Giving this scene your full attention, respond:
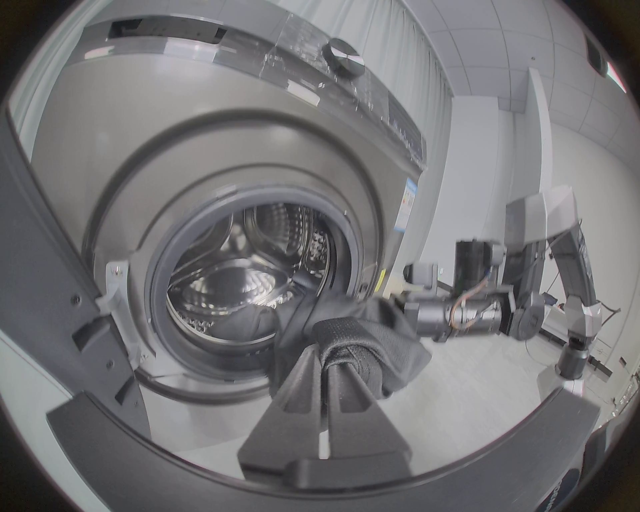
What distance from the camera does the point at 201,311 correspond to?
17.53 inches

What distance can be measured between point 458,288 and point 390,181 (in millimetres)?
203

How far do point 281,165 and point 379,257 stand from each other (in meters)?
0.26

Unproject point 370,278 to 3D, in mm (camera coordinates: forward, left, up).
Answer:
(364, -108, -48)

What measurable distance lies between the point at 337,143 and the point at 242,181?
0.404ft

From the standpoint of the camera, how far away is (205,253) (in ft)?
1.29

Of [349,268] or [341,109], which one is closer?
[341,109]

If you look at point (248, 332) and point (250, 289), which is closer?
point (248, 332)

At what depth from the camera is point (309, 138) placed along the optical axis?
17.1 cm

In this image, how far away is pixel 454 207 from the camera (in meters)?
1.87

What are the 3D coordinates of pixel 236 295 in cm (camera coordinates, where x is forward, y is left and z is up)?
(51.8, 26.8, -12.7)

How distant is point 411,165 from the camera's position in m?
0.30

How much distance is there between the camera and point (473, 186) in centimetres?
168.2

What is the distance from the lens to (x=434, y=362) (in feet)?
2.46

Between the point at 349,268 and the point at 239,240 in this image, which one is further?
the point at 239,240

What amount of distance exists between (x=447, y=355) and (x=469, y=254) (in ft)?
3.54

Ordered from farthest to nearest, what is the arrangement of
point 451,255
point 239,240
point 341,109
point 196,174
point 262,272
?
1. point 451,255
2. point 262,272
3. point 239,240
4. point 341,109
5. point 196,174

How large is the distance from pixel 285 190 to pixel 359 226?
0.497ft

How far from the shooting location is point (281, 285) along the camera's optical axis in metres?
0.61

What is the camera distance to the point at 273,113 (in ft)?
0.43

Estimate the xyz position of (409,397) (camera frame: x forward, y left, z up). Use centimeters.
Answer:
(53.9, -36.7, -58.1)

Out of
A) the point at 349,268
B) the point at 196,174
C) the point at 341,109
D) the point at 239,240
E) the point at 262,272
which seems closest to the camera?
the point at 196,174

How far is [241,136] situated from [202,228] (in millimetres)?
92
